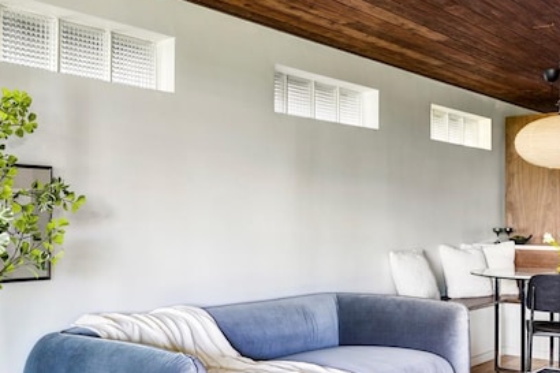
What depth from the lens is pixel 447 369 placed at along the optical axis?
4.16 m

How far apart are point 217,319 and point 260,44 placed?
1830 millimetres

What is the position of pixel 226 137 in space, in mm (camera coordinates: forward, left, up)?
(4401, 331, 301)

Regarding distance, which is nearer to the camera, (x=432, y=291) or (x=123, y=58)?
(x=123, y=58)

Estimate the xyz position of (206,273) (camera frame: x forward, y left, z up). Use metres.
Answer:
(4.23, 0.43, -0.52)

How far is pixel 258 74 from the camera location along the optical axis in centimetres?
467

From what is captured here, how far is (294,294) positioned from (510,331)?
2695mm

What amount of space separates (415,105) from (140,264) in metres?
3.28

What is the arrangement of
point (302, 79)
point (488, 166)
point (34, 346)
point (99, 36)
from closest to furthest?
point (34, 346), point (99, 36), point (302, 79), point (488, 166)

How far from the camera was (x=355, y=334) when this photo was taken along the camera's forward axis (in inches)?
182

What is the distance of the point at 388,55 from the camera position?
18.2 ft

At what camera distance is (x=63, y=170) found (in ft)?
11.6

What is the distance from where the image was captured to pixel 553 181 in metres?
7.55

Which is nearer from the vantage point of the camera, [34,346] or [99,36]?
[34,346]

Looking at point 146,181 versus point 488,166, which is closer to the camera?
point 146,181

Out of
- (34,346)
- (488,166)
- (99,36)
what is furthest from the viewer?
(488,166)

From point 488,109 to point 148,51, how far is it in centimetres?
443

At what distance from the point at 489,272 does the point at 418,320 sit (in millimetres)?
1709

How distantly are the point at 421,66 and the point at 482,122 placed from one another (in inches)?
71.6

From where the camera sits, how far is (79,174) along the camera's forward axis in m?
3.61

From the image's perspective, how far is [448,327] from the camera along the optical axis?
13.9 feet

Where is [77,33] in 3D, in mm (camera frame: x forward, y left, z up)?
(3766, 1054, 794)

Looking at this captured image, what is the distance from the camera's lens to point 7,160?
3023mm
